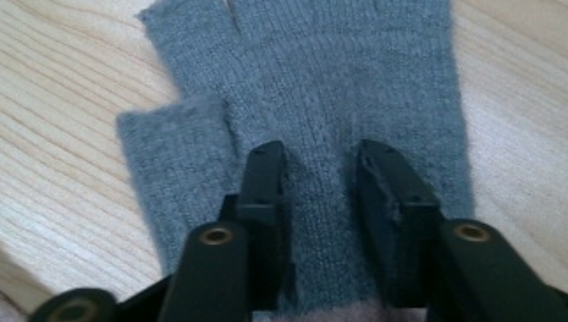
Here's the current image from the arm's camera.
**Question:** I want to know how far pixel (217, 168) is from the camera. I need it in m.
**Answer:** About 0.10 m.

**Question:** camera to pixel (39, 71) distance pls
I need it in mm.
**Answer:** It's 126 mm away.

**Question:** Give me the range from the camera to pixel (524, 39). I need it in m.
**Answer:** 0.12 m or so.

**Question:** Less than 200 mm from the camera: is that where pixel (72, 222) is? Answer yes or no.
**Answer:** Yes

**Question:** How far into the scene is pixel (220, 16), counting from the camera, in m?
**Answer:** Maybe 0.11 m.

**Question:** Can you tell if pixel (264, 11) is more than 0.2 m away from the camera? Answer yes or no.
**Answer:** No

